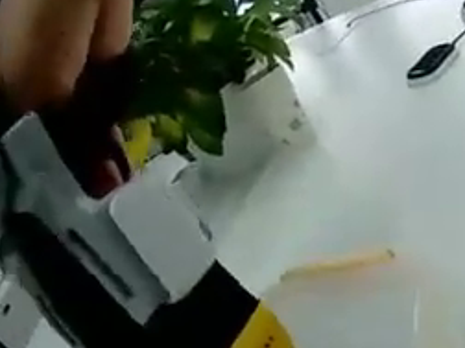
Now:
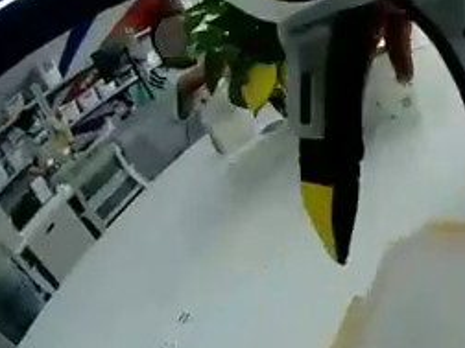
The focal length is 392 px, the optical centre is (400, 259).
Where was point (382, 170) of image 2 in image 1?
[275, 202]
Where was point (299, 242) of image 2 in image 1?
hidden
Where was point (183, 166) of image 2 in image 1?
hidden
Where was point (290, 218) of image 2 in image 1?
hidden
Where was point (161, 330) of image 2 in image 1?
out of view
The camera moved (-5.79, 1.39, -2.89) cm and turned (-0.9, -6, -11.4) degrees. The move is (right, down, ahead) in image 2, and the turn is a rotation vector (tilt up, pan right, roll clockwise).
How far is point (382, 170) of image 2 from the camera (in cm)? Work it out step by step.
In image 1: (275, 202)
Lens distortion: too large to triangulate
Depth: about 45.8 cm
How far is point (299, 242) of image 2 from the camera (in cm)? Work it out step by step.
In image 1: hidden, so can't triangulate
Depth: about 40.3 cm
